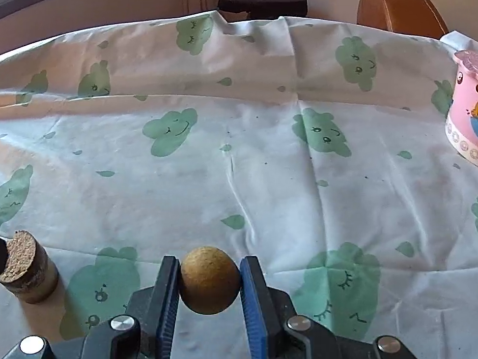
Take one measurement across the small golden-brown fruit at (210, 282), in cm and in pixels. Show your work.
True span ~ 2.6 cm
Endpoints: (210, 246), (210, 314)
Apparent span = 314 - 246 = 68 px
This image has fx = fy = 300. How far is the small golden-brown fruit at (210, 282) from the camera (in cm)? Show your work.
Depth = focal length * true span / apparent span = 300 * 2.6 / 68 = 11.5 cm
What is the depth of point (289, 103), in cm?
26.8
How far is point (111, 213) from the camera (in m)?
0.185
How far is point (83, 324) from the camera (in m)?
0.133
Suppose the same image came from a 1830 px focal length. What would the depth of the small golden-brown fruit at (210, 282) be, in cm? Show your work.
Depth = focal length * true span / apparent span = 1830 * 2.6 / 68 = 70.0 cm
